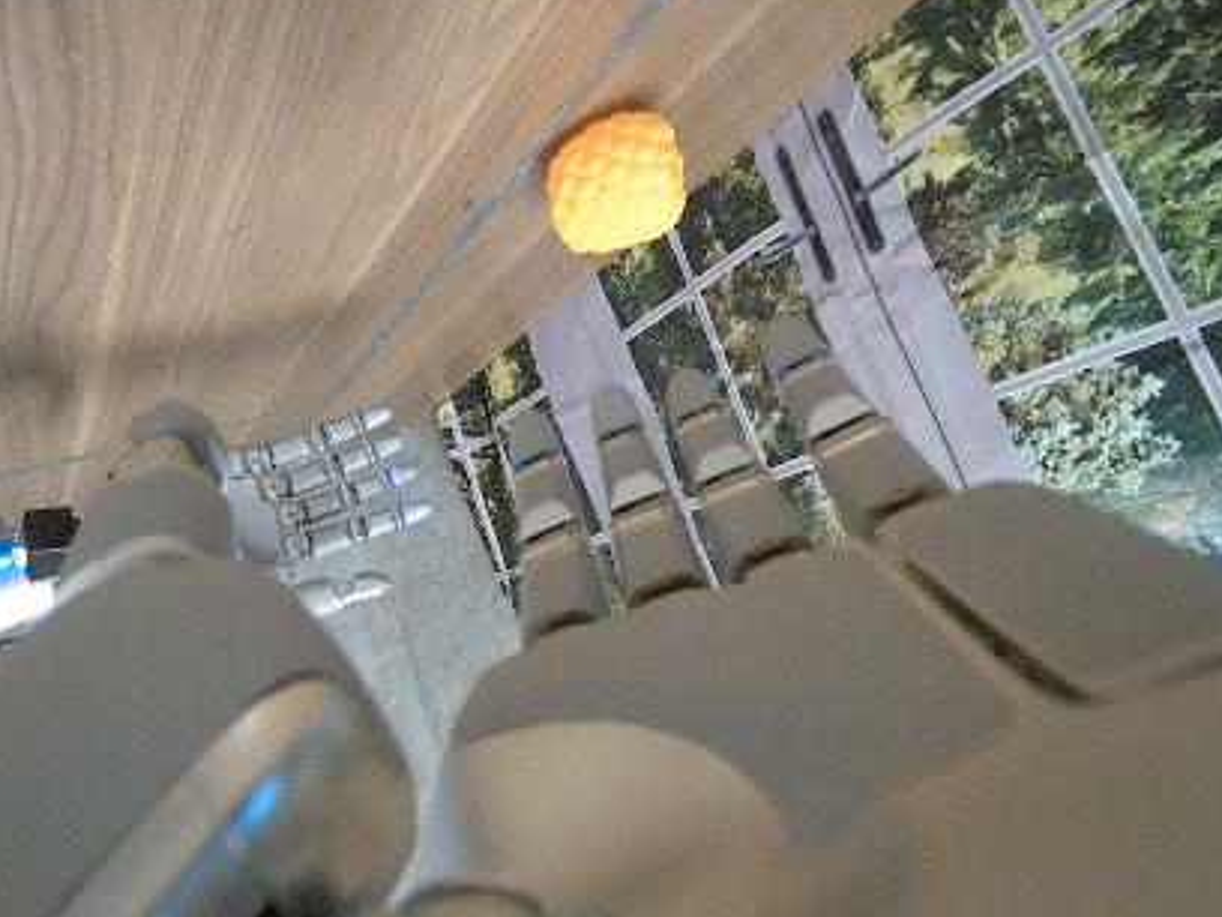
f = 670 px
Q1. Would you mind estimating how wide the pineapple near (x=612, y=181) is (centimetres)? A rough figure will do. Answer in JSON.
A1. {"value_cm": 10}

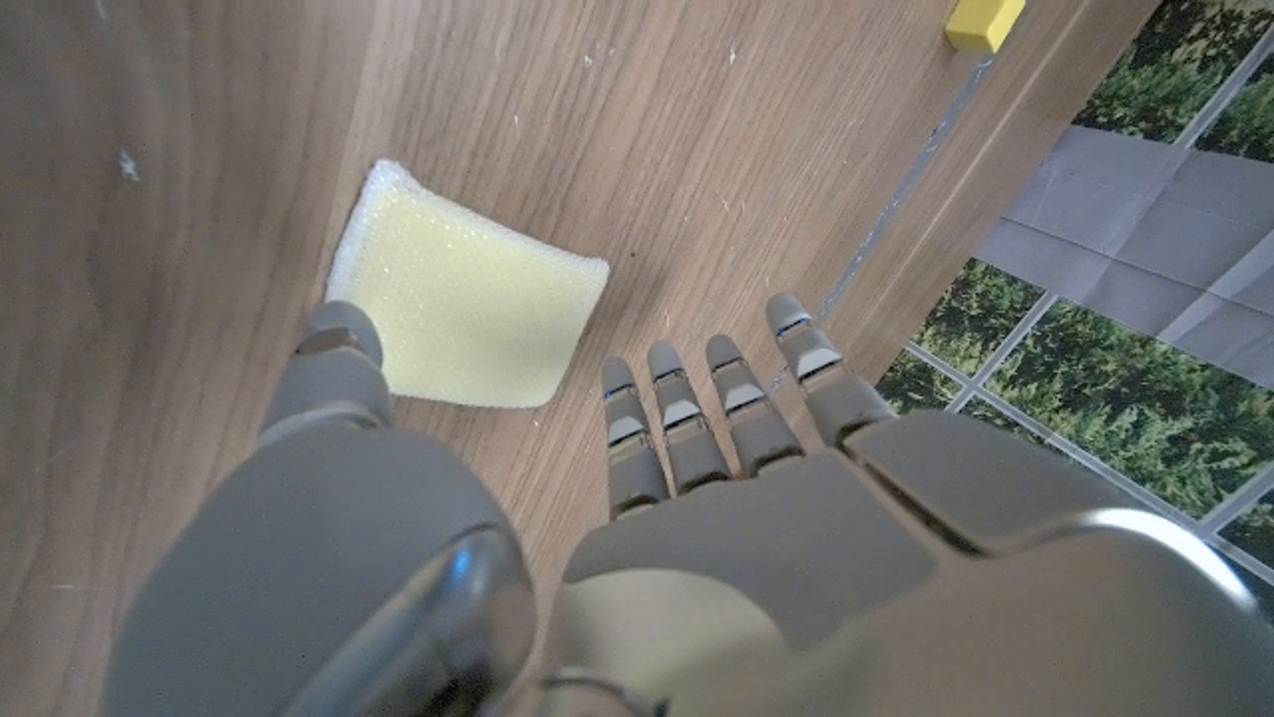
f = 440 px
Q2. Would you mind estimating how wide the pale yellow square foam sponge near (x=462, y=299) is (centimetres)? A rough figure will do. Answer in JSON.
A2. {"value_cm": 11}

